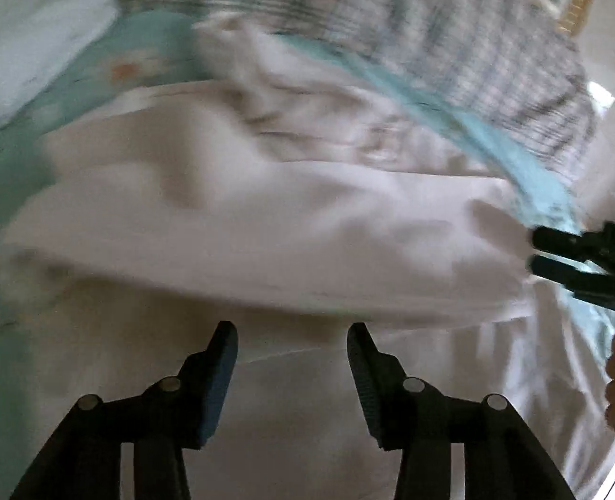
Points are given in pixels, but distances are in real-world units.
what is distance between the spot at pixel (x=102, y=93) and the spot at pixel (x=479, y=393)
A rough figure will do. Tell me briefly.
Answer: Best guess: 434 mm.
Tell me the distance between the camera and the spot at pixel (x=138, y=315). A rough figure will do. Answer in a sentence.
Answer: It's 129 mm away.
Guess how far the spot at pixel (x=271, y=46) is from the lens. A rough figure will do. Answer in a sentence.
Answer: That's 312 mm.
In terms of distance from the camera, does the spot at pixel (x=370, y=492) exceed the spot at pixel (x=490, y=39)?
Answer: no
